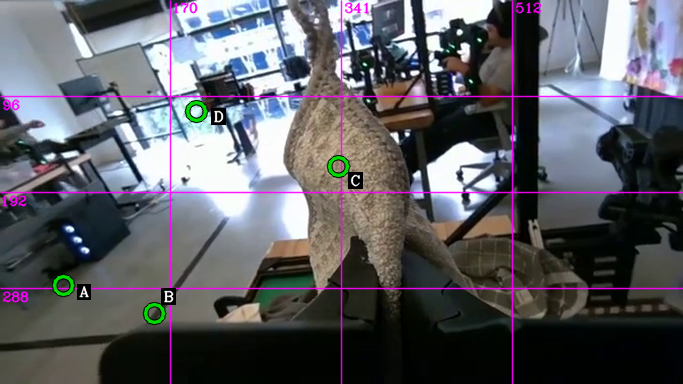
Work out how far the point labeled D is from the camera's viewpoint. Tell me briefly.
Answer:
Maybe 450 cm.
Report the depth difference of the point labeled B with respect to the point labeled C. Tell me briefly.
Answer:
Something like 234 cm.
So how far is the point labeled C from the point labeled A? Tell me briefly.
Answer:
They're about 396 cm apart.
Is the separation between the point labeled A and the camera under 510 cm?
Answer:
Yes.
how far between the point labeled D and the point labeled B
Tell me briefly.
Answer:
The distance is about 289 cm.
